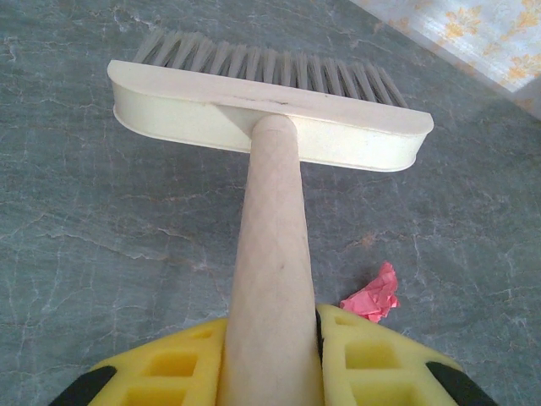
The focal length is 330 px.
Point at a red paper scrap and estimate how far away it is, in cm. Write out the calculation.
Pixel: (373, 302)
Edge pixels: (366, 286), (389, 310)
Apparent size = √((389 - 366)² + (310 - 286)²) = 33 px
Actual size ≈ 2.6 cm
Depth = focal length × actual size / apparent size = 330 × 2.6 / 33 = 26.0 cm
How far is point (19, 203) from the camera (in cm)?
20.2
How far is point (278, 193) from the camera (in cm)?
10.7
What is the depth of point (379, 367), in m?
0.071
